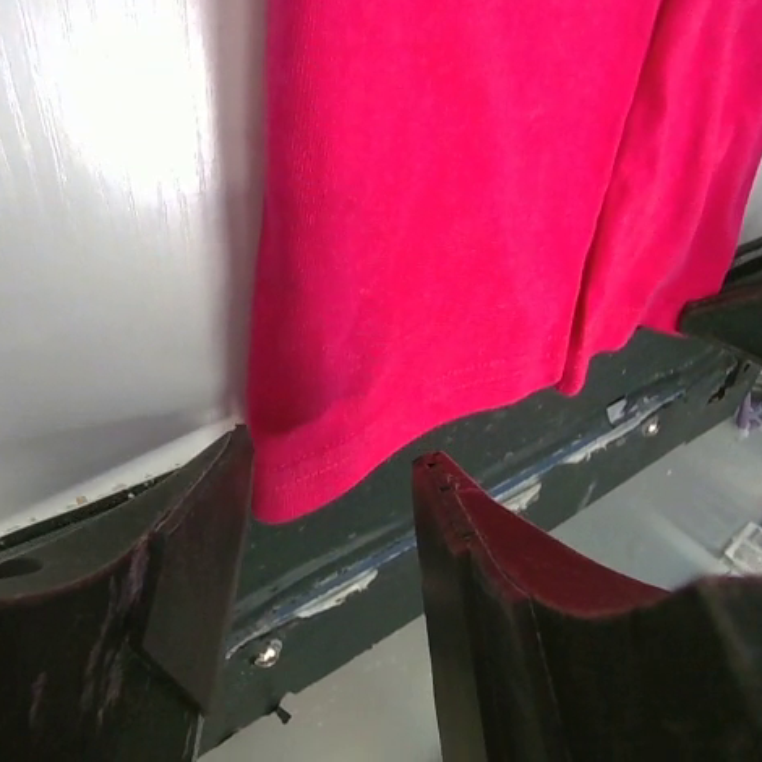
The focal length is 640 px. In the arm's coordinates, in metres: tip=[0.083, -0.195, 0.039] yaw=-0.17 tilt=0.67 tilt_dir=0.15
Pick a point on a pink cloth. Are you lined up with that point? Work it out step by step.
Pink cloth: pixel (508, 182)
Where the gripper would land if lowered straight down: (294, 422)
Gap right in the picture: about 0.072 m
Gap up in the picture: about 0.044 m
Picture right, in the arm's axes = (cos(yaw), sin(yaw)) = (cos(-0.17), sin(-0.17)) = (0.986, -0.169)
Picture up, in the arm's axes = (-sin(yaw), cos(yaw)) = (0.169, 0.986)
Move = gap right * picture right + gap up * picture up = 0.072 * (0.986, -0.169) + 0.044 * (0.169, 0.986) = (0.078, 0.031) m
Target = tip + move = (0.083, -0.195) + (0.078, 0.031) = (0.161, -0.164) m
Distance to move = sqrt(0.078^2 + 0.031^2) = 0.084 m
Lined up (within 0.02 m)? 0.084 >= 0.02, so no
